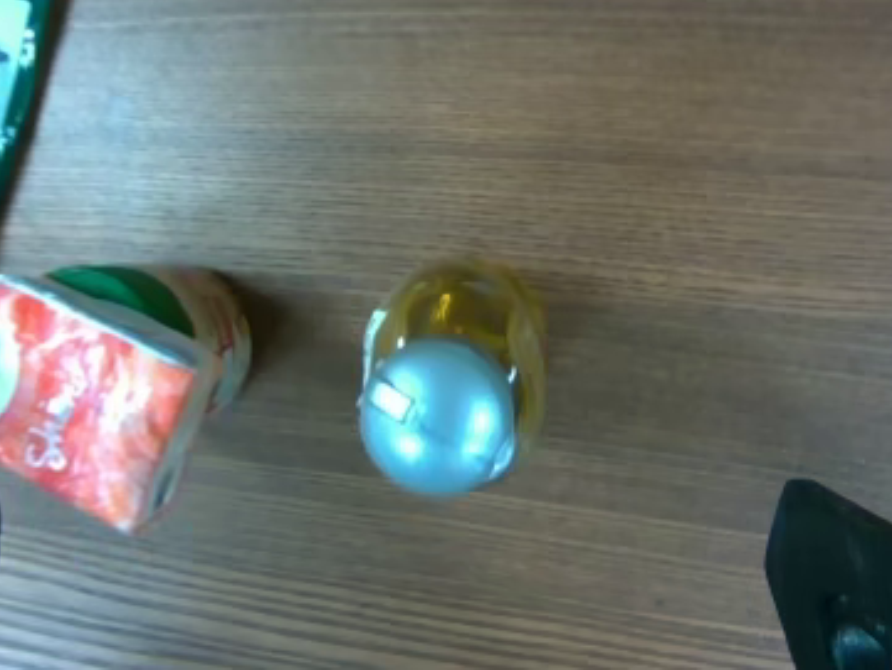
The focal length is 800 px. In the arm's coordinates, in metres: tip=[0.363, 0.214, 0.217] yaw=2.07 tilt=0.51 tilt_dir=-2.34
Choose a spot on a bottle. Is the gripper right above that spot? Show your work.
Bottle: pixel (453, 339)
Going straight down, the gripper lands at: (434, 421)
Gap right in the picture ≈ 0.003 m
Gap up in the picture ≈ 0.016 m
Picture right, in the arm's axes = (cos(yaw), sin(yaw)) = (cos(2.07), sin(2.07)) = (-0.479, 0.878)
Picture up, in the arm's axes = (-sin(yaw), cos(yaw)) = (-0.878, -0.479)
Move = gap right * picture right + gap up * picture up = 0.003 * (-0.479, 0.878) + 0.016 * (-0.878, -0.479) = (-0.015, -0.005) m
New position = tip + move = (0.363, 0.214) + (-0.015, -0.005) = (0.348, 0.209) m
Distance to move = sqrt((-0.015)^2 + (-0.005)^2) = 0.016 m
Lined up (within 0.02 m)? 0.016 < 0.02, so yes
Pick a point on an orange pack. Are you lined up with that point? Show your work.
Orange pack: pixel (80, 384)
Going straight down, the gripper lands at: (434, 421)
Gap right in the picture ≈ -0.108 m
Gap up in the picture ≈ -0.004 m
Picture right, in the arm's axes = (cos(yaw), sin(yaw)) = (cos(2.07), sin(2.07)) = (-0.479, 0.878)
Picture up, in the arm's axes = (-sin(yaw), cos(yaw)) = (-0.878, -0.479)
Move = gap right * picture right + gap up * picture up = -0.108 * (-0.479, 0.878) + (-0.004) * (-0.878, -0.479) = (0.055, -0.093) m
New position = tip + move = (0.363, 0.214) + (0.055, -0.093) = (0.418, 0.121) m
Distance to move = sqrt(0.055^2 + (-0.093)^2) = 0.108 m
Lined up (within 0.02 m)? 0.108 >= 0.02, so no
